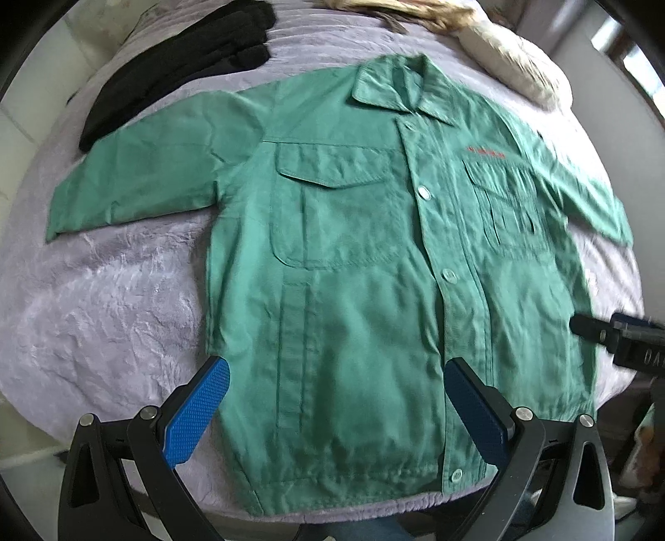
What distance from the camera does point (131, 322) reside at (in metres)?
0.252

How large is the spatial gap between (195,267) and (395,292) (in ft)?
0.769

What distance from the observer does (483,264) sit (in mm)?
282

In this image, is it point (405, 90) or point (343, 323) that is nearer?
point (343, 323)

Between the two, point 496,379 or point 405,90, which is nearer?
point 496,379

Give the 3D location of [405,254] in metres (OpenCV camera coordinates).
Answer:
(0.079, -0.032, 0.277)

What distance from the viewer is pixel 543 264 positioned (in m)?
0.279

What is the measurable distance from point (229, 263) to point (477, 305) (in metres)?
0.281

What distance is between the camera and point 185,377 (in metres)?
0.250

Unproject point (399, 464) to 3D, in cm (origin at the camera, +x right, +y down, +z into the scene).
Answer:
(7.2, 20.0, 22.6)

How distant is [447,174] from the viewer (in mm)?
306

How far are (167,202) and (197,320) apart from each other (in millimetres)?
157

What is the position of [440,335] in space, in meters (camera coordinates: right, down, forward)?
(0.116, 0.057, 0.259)

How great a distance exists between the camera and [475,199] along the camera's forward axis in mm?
302

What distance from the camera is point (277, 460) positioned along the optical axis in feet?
0.714

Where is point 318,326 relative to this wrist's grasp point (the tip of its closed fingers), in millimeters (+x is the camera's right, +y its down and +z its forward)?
(-15, 7, 119)

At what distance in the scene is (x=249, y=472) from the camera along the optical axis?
0.210 m

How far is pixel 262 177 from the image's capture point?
287mm

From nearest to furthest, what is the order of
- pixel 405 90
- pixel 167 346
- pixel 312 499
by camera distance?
pixel 312 499 < pixel 167 346 < pixel 405 90

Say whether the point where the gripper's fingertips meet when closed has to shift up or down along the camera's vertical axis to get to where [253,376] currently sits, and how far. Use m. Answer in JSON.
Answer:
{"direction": "down", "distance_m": 0.057}

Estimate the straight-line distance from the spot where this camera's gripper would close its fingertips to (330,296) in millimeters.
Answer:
129

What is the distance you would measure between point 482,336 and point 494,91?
57.7 centimetres

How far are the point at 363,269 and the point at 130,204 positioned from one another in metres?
0.327

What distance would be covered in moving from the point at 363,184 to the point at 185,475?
0.423m

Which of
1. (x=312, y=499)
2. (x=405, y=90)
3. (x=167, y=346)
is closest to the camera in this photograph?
(x=312, y=499)

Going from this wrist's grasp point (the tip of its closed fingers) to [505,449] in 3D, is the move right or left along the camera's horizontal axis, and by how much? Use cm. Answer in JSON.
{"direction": "right", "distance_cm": 5.5}

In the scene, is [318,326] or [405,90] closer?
[318,326]
